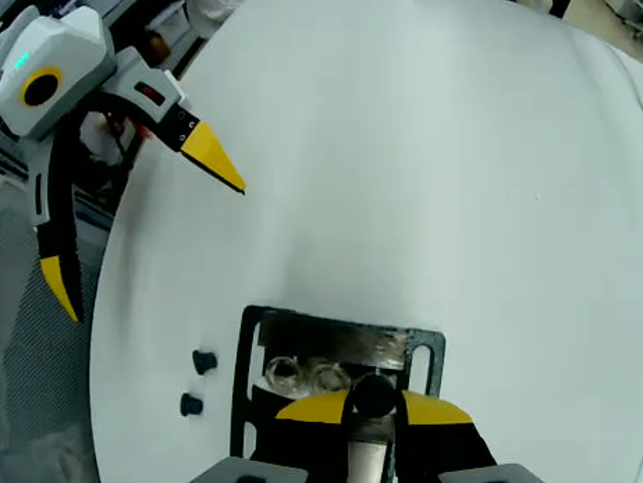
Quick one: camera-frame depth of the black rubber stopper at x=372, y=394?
11.1 centimetres
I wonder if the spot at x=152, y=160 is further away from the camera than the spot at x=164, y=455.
yep
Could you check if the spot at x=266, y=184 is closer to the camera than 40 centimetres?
yep
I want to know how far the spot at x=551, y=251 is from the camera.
17.3 centimetres
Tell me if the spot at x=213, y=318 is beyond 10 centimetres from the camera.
yep
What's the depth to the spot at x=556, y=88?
21.8 centimetres
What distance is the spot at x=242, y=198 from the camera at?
22.7 centimetres
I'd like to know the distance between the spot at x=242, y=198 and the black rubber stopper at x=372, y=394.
17.3 centimetres
